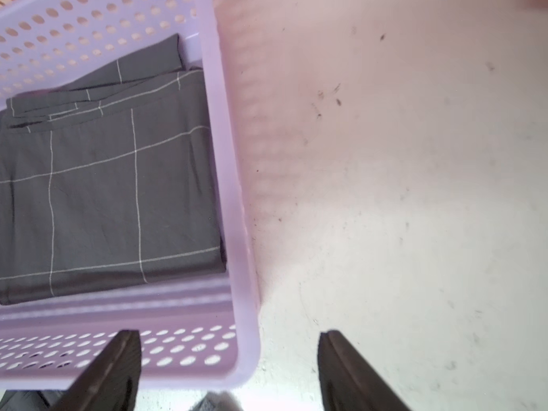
The depth offset of the point at 16,337 relative to the point at 324,369 is 13.0 cm.
Straight-line distance, the point at 324,369 to the point at 16,240: 30.3 cm.
Of the point at 411,282 and the point at 16,240, the one farther from the camera is the point at 16,240.
